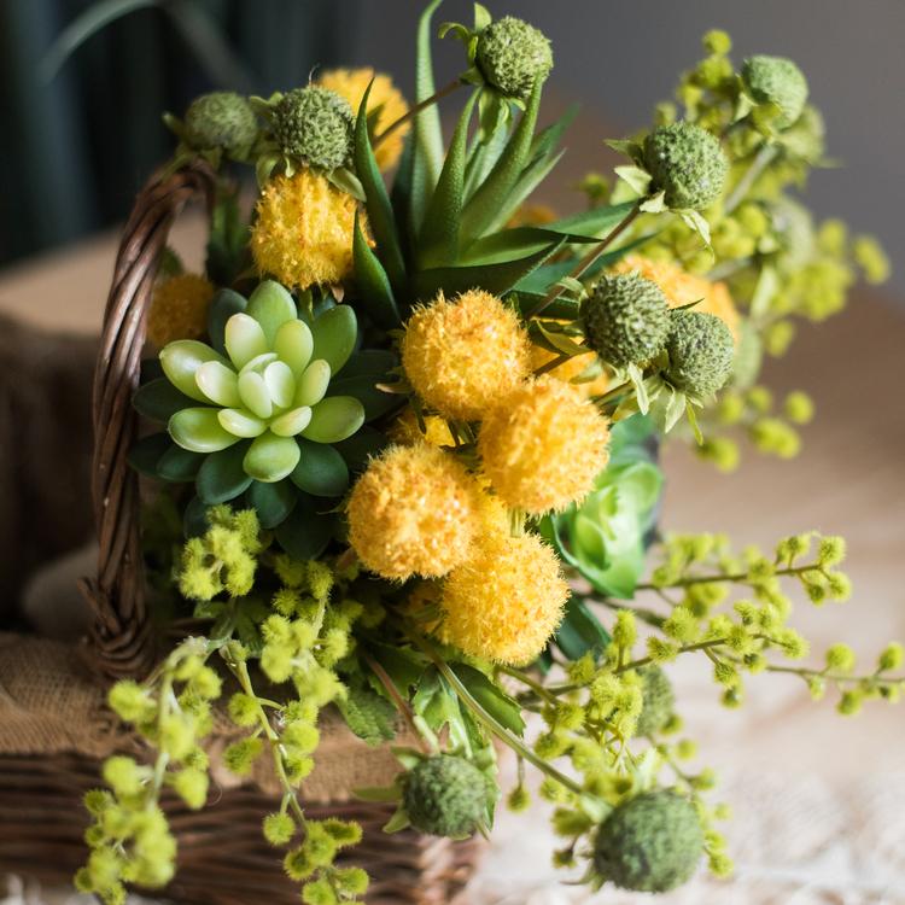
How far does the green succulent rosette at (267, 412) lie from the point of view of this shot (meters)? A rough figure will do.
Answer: 0.43 m
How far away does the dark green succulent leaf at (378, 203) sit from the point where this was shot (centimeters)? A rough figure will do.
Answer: 45 cm
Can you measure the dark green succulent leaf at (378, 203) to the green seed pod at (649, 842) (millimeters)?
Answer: 181 mm
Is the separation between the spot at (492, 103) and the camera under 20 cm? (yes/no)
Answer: no
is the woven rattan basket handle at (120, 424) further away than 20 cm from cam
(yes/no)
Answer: yes
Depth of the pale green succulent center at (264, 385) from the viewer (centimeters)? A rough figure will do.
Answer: 42 cm
